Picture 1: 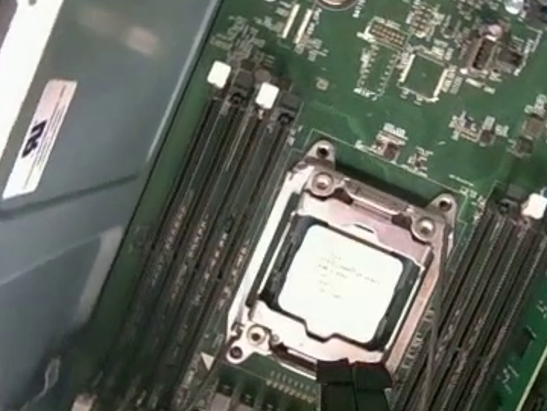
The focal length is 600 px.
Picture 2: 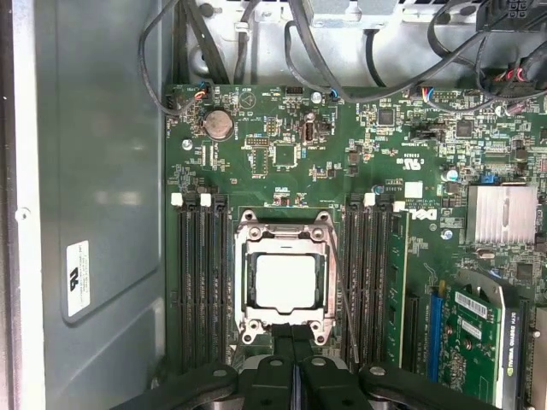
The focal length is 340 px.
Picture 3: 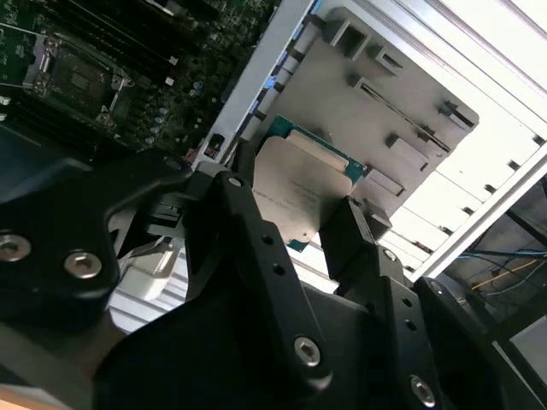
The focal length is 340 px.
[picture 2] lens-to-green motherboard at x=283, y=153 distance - 254 mm
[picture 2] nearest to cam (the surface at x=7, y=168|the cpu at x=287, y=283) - The surface at x=7, y=168
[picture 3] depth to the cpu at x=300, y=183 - 142 mm
